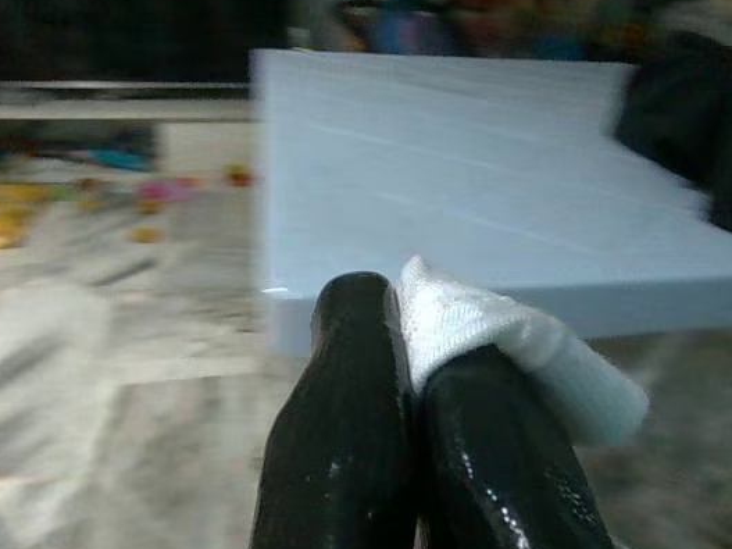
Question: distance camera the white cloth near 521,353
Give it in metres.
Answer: 0.069 metres.

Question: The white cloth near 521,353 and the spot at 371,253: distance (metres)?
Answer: 0.248 metres.

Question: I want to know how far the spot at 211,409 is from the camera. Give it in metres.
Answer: 1.153 metres.

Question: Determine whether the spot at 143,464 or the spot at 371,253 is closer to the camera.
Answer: The spot at 371,253.

